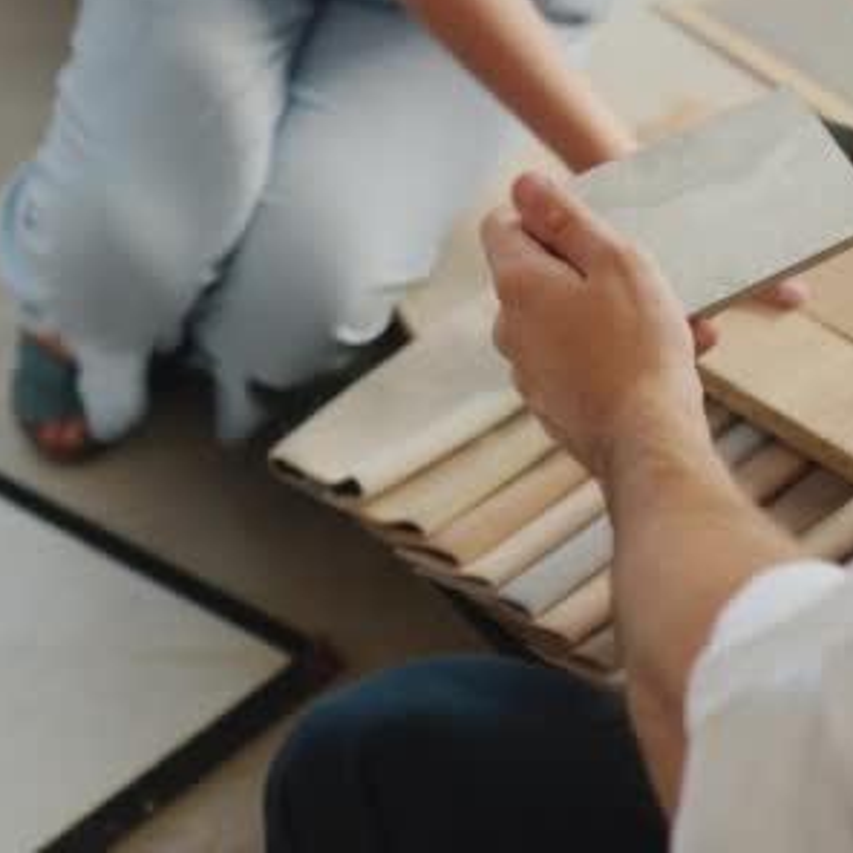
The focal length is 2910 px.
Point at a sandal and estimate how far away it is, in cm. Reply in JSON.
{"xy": [50, 404], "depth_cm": 178.2}
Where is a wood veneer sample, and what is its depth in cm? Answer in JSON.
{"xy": [736, 200], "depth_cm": 137.5}
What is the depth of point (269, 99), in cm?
168.8
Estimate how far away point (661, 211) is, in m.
1.369
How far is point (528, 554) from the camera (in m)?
1.425
